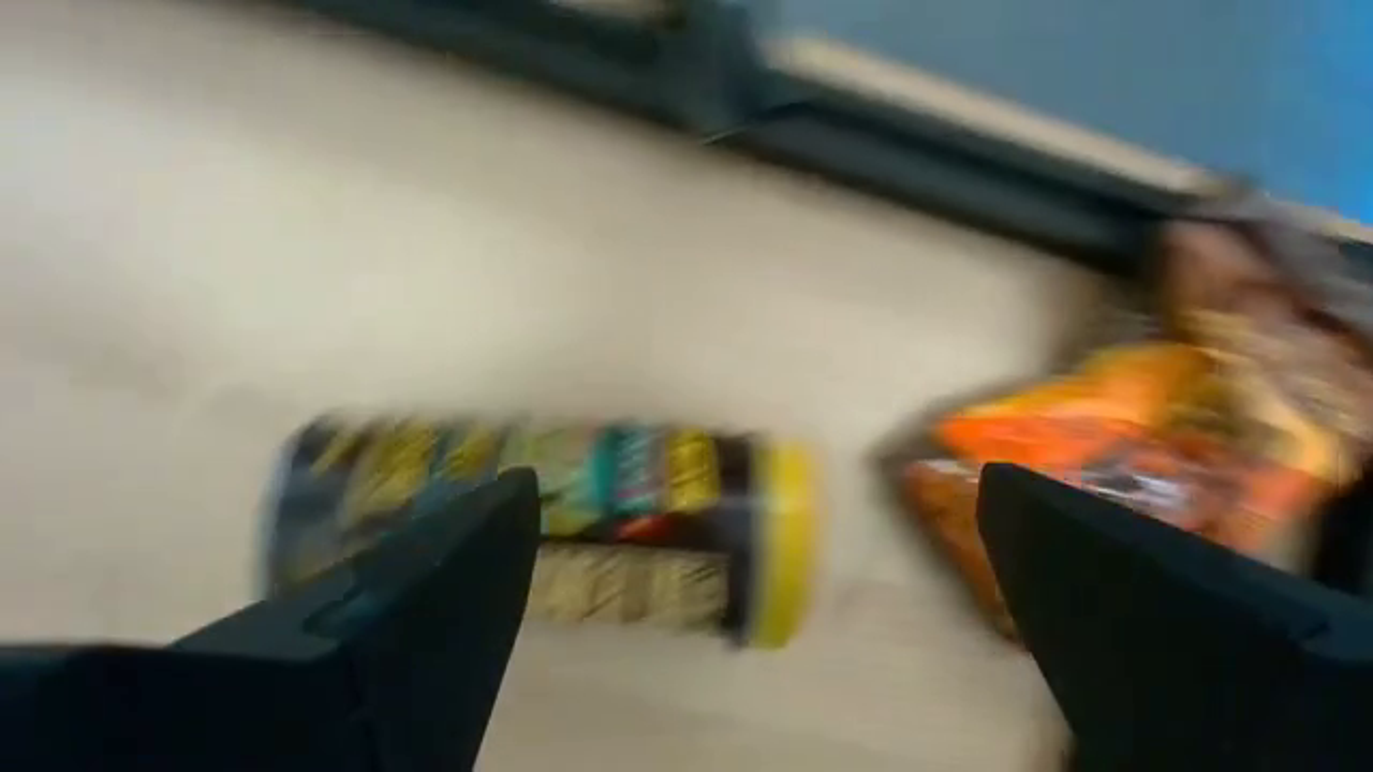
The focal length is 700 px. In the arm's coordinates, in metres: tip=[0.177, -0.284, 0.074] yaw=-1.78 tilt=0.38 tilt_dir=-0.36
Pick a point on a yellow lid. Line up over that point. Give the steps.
Yellow lid: pixel (786, 545)
Where the gripper would land: (714, 462)
Error right in the picture: about 0.016 m
Error up in the picture: about -0.018 m
Picture right, in the arm's axes = (cos(yaw), sin(yaw)) = (cos(-1.78), sin(-1.78)) = (-0.208, -0.978)
Picture up, in the arm's axes = (-sin(yaw), cos(yaw)) = (0.978, -0.208)
Move = error right * picture right + error up * picture up = 0.016 * (-0.208, -0.978) + (-0.018) * (0.978, -0.208) = (-0.021, -0.012) m
Target = tip + move = (0.177, -0.284) + (-0.021, -0.012) = (0.156, -0.296) m
Distance to move = sqrt((-0.021)^2 + (-0.012)^2) = 0.024 m
Lined up before moving (within 0.02 m)? 0.024 >= 0.02, so no
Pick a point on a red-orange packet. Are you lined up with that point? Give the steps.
Red-orange packet: pixel (1116, 459)
Where the gripper would land: (714, 462)
Error right in the picture: about 0.101 m
Error up in the picture: about 0.000 m
Picture right, in the arm's axes = (cos(yaw), sin(yaw)) = (cos(-1.78), sin(-1.78)) = (-0.208, -0.978)
Picture up, in the arm's axes = (-sin(yaw), cos(yaw)) = (0.978, -0.208)
Move = error right * picture right + error up * picture up = 0.101 * (-0.208, -0.978) + 0.000 * (0.978, -0.208) = (-0.021, -0.099) m
Target = tip + move = (0.177, -0.284) + (-0.021, -0.099) = (0.156, -0.383) m
Distance to move = sqrt((-0.021)^2 + (-0.099)^2) = 0.101 m
Lined up (within 0.02 m)? 0.101 >= 0.02, so no
